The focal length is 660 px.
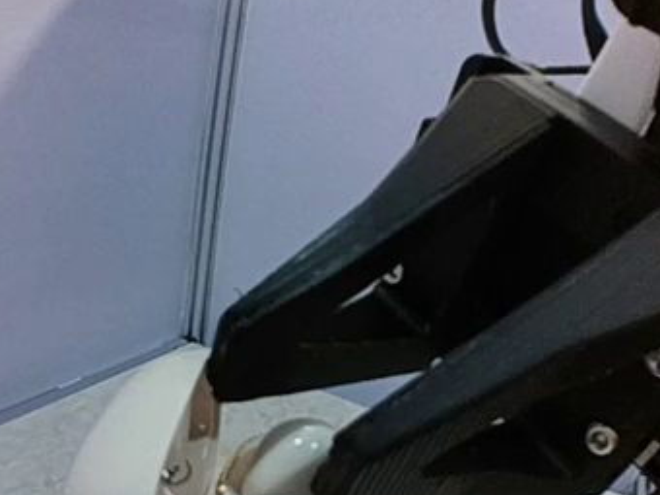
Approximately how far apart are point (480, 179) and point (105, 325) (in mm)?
861

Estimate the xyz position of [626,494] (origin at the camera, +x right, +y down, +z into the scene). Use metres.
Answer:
(0.408, 0.325, 0.794)

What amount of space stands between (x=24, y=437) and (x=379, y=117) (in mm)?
620

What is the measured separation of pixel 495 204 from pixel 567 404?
4.1 cm

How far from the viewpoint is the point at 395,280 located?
142 millimetres

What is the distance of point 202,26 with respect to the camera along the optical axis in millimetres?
933

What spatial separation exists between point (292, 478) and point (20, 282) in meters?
0.74

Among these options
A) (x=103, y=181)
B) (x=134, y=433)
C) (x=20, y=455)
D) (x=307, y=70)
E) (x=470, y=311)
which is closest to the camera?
(x=134, y=433)

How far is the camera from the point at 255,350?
0.308 ft

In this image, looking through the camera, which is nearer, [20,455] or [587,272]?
[587,272]

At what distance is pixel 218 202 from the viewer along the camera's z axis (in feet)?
3.43

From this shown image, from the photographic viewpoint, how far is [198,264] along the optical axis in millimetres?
1058

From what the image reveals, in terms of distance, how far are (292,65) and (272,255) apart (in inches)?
11.48

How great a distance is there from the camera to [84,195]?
0.80 m

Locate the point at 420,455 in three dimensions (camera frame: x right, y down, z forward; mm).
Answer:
(12, 26, 81)

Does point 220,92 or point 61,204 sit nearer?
point 61,204

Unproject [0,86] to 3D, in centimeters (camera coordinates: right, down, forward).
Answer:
(-34.9, -17.9, 63.6)

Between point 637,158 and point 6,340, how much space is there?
76.1cm

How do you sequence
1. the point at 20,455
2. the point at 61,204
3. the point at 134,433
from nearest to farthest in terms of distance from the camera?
the point at 134,433 < the point at 20,455 < the point at 61,204

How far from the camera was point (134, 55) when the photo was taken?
2.680 ft

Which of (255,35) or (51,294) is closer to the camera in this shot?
(51,294)

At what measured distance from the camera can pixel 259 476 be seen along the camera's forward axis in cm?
8.2

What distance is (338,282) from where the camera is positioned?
0.10 m
